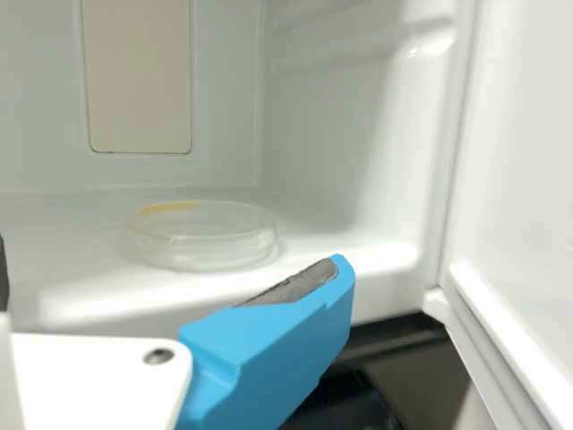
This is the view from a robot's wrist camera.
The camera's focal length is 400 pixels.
does the spot at pixel x=243, y=277 exceed 10 cm in distance from the camera
(yes/no)
Yes.
does the spot at pixel x=571, y=305 exceed 30 cm in distance from the camera
(yes/no)
No.
does the spot at pixel x=104, y=104 exceed 90 cm in distance from the camera
(yes/no)
No.
does the spot at pixel x=475, y=287 exceed 30 cm in distance from the camera
(yes/no)
No.
does the spot at pixel x=200, y=73 exceed 70 cm in distance from the camera
(yes/no)
No.
does the spot at pixel x=491, y=170 exceed 10 cm in distance from the camera
(yes/no)
Yes.
